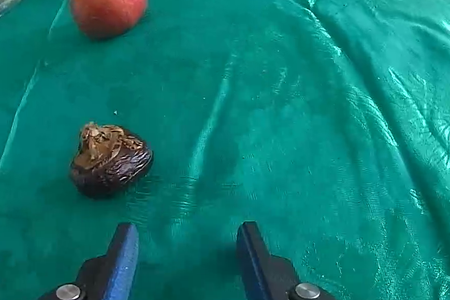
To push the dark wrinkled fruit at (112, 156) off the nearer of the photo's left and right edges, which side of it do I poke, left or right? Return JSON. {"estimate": "right"}
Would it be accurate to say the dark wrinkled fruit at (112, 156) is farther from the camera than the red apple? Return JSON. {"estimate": "no"}
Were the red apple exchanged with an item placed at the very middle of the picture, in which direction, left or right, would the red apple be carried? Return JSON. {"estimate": "right"}
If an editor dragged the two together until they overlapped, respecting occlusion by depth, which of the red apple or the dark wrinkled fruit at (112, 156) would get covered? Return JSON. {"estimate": "the red apple"}
